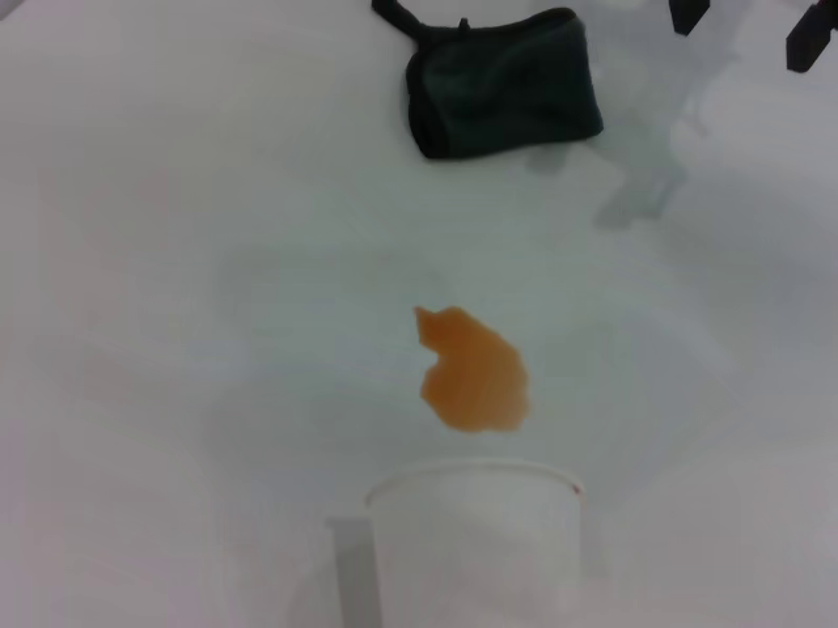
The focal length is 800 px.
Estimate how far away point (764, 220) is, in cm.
44.3
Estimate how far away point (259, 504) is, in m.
0.302
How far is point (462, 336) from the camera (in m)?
0.363
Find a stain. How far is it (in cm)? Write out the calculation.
Location: (475, 385)
Edges: (428, 370), (524, 366)
Size in pixels = sqrt((524 - 428)^2 + (370 - 366)^2) = 96 px
Actual size: about 4.4 cm
Depth = focal length * actual size / size in pixels = 800 * 4.4 / 96 = 36.7 cm
